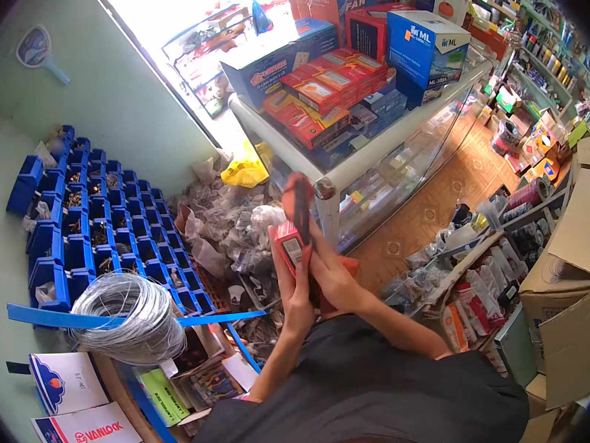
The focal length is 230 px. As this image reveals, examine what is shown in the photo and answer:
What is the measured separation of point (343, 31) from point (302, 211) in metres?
0.451

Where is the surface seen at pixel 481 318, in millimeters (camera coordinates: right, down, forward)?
(601, 305, 486)

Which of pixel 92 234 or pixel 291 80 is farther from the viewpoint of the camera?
pixel 92 234

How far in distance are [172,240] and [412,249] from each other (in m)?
1.562

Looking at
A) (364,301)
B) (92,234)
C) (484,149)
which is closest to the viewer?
(364,301)

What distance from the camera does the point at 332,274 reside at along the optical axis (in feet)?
0.967

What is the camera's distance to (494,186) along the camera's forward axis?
1272 mm

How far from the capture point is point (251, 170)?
1474 mm

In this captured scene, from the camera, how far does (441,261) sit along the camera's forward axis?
1.150 m

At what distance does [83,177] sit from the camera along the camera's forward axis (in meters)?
0.687

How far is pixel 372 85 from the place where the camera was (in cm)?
41.5

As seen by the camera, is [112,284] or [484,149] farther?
[484,149]

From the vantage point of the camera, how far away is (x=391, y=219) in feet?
4.914

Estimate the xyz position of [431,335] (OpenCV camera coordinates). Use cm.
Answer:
(24.8, 20.3, 31.4)

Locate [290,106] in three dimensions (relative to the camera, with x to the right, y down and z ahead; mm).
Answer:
(-7, -237, 424)

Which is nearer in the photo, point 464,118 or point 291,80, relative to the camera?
point 291,80

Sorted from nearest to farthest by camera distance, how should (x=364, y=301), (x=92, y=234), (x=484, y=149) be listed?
1. (x=364, y=301)
2. (x=92, y=234)
3. (x=484, y=149)

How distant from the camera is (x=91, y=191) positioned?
2.603 ft

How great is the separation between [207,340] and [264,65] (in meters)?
0.789

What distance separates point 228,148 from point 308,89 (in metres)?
1.527

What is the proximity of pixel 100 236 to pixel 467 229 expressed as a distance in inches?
74.30

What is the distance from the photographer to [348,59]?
402 mm

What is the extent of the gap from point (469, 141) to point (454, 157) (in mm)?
323
